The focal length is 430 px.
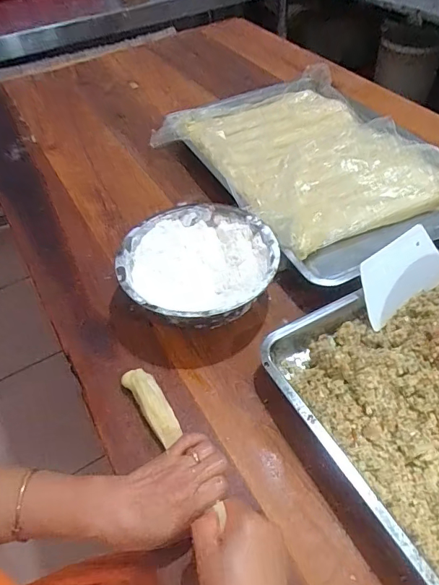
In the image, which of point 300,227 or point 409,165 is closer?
point 300,227

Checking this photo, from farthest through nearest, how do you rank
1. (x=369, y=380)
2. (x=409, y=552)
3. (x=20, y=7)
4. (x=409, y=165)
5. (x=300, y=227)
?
1. (x=20, y=7)
2. (x=409, y=165)
3. (x=300, y=227)
4. (x=369, y=380)
5. (x=409, y=552)

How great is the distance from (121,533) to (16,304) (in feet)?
4.332

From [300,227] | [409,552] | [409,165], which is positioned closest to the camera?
[409,552]

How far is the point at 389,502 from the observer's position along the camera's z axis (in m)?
0.422

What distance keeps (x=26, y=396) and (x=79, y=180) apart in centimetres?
74.0

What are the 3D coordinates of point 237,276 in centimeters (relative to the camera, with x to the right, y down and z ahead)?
(2.8, -2.3, 64.9)

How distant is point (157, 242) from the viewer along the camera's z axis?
67.2 centimetres

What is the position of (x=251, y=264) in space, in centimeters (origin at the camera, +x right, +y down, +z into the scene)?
(4.8, -4.2, 65.1)

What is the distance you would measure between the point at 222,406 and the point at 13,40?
1.425m

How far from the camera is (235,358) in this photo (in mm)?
583

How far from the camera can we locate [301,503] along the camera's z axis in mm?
460

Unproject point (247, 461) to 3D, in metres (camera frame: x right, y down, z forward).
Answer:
(0.032, 0.194, 0.489)

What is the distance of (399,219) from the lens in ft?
2.432

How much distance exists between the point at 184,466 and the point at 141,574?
12.5 centimetres

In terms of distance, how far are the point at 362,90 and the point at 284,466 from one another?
1.098 metres

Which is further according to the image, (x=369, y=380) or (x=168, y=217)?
(x=168, y=217)

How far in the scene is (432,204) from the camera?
75.2 cm

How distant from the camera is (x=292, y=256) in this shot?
2.137 ft

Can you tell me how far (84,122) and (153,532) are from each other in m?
0.915

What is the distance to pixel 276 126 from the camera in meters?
0.938

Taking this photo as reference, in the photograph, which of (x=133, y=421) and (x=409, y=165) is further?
(x=409, y=165)

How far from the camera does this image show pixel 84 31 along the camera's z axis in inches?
56.93
